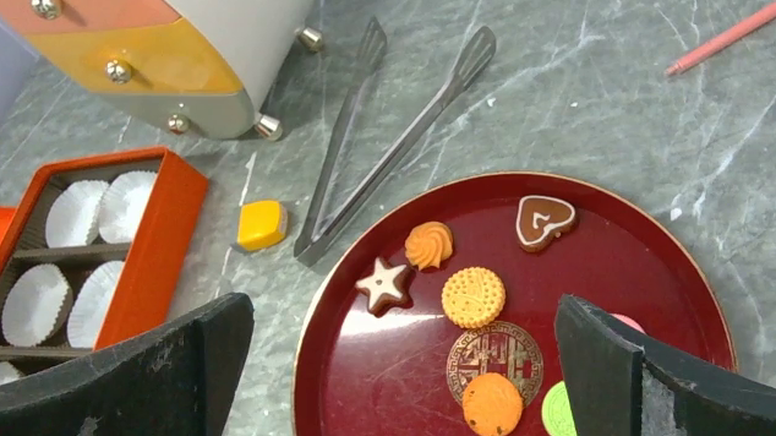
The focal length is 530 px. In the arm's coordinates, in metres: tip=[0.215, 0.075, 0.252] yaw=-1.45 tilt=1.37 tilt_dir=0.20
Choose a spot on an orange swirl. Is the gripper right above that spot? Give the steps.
Orange swirl: at (430, 241)
Where the gripper would land: (543, 429)
Error right in the image ≈ -0.076 m
Error up in the image ≈ 0.148 m
Image right, in the arm's axes = (cos(yaw), sin(yaw)) = (cos(-1.45), sin(-1.45)) = (0.121, -0.993)
Image up, in the arm's axes = (-sin(yaw), cos(yaw)) = (0.993, 0.121)
Move = error right × image right + error up × image up = -0.076 × (0.121, -0.993) + 0.148 × (0.993, 0.121) = (0.138, 0.093) m
New position = tip + move = (0.215, 0.075) + (0.138, 0.093) = (0.353, 0.168) m
Length of the move = √(0.138² + 0.093²) = 0.166 m
Lined up (within 0.02 m)? 0.166 ≥ 0.02, so no
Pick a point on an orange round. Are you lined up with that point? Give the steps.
Orange round: at (491, 402)
Where the gripper would land: (543, 429)
Error right in the image ≈ -0.034 m
Error up in the image ≈ 0.020 m
Image right, in the arm's axes = (cos(yaw), sin(yaw)) = (cos(-1.45), sin(-1.45)) = (0.121, -0.993)
Image up, in the arm's axes = (-sin(yaw), cos(yaw)) = (0.993, 0.121)
Move = error right × image right + error up × image up = -0.034 × (0.121, -0.993) + 0.020 × (0.993, 0.121) = (0.016, 0.036) m
New position = tip + move = (0.215, 0.075) + (0.016, 0.036) = (0.231, 0.111) m
Length of the move = √(0.016² + 0.036²) = 0.039 m
Lined up (within 0.02 m)? 0.039 ≥ 0.02, so no
